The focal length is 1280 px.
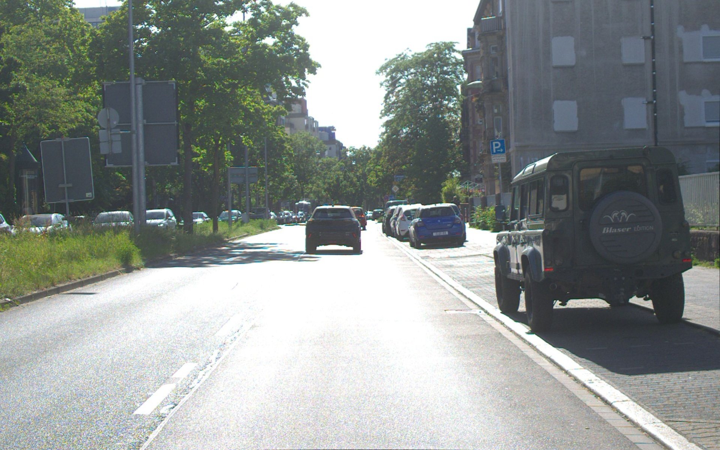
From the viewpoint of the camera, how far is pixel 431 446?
26.5 ft

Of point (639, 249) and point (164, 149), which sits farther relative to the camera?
point (164, 149)

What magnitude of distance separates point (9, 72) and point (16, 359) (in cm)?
4629

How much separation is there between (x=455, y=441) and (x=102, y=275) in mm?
18360

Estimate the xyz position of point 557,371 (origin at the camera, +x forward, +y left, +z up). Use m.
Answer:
(11.74, -1.83, -1.37)

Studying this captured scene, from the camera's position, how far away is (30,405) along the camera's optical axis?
9641 millimetres

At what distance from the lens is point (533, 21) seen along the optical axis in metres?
72.7

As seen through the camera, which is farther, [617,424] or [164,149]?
[164,149]

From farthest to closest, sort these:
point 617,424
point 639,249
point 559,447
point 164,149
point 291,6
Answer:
point 291,6 > point 164,149 > point 639,249 > point 617,424 > point 559,447

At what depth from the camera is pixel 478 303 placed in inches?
786

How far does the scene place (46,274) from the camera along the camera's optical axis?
2194 cm

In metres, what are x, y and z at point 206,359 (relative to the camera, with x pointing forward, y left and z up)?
(12.45, 1.46, -1.34)

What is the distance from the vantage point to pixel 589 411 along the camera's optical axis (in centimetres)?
941

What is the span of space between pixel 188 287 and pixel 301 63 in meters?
24.8

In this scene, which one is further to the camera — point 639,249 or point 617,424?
point 639,249

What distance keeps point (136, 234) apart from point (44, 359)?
1948 cm

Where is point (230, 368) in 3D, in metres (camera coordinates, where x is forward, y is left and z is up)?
(12.02, 1.20, -1.37)

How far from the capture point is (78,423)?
29.1 feet

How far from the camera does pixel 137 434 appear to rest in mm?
8462

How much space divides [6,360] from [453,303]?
8.86 m

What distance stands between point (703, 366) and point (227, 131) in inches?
1780

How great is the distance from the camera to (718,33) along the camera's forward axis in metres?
72.3

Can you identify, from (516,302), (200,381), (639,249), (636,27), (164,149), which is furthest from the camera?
(636,27)
